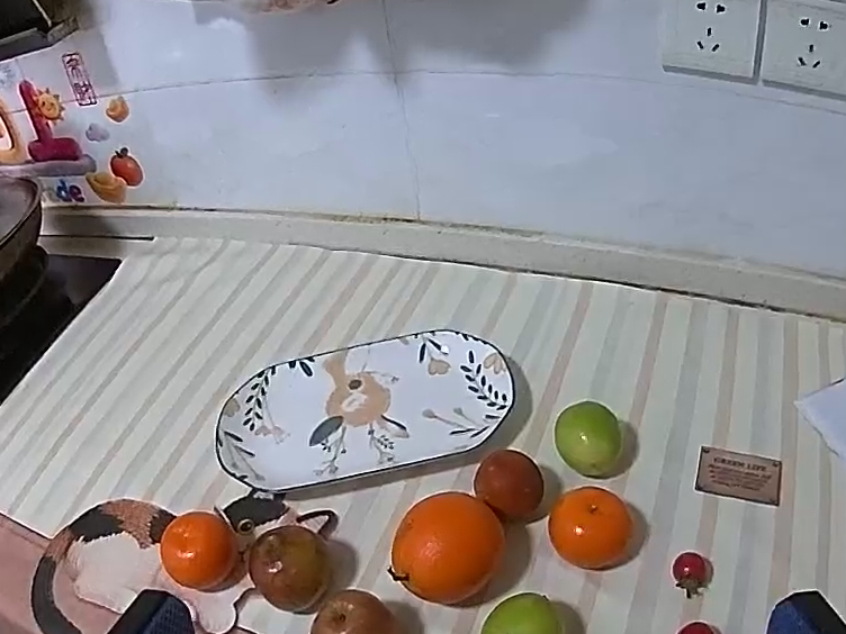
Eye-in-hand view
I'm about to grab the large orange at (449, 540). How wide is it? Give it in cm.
7.5
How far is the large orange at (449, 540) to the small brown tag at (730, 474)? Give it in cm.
25.7
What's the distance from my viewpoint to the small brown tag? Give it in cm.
57.3
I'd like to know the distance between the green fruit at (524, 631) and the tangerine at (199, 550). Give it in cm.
26.5
